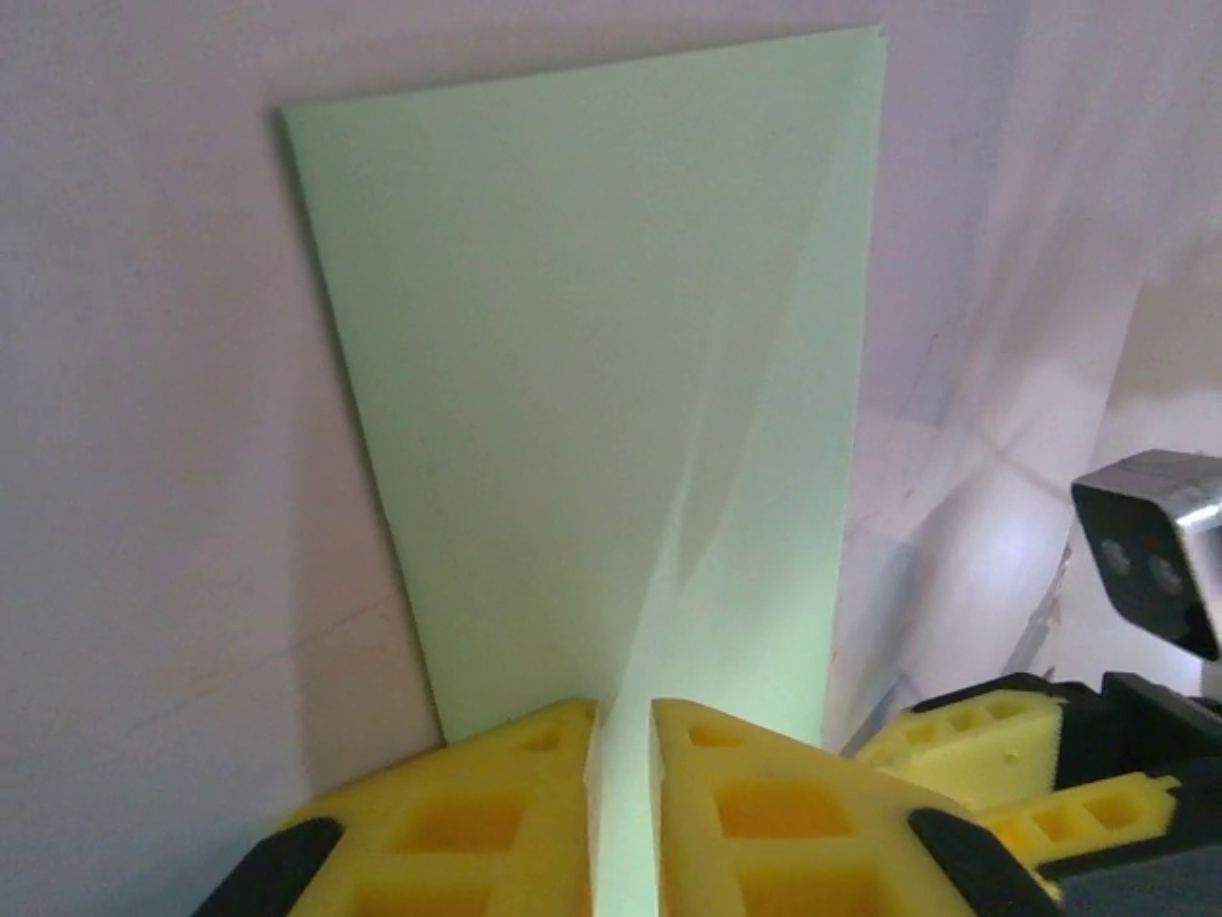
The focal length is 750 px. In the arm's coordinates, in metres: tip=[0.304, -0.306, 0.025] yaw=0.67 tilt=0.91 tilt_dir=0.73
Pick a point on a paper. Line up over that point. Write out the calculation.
Paper: pixel (596, 272)
Spot straight below the gripper: (582, 713)
Offset right in the picture ≈ 0.003 m
Offset up in the picture ≈ 0.057 m
Picture right, in the arm's axes = (cos(yaw), sin(yaw)) = (cos(0.67), sin(0.67)) = (0.784, 0.621)
Picture up, in the arm's axes = (-sin(yaw), cos(yaw)) = (-0.621, 0.784)
Move = offset right × picture right + offset up × picture up = 0.003 × (0.784, 0.621) + 0.057 × (-0.621, 0.784) = (-0.033, 0.047) m
New position = tip + move = (0.304, -0.306) + (-0.033, 0.047) = (0.271, -0.259) m
Distance to move = √((-0.033)² + 0.047²) = 0.057 m
Lined up already (within 0.02 m)? 0.057 ≥ 0.02, so no
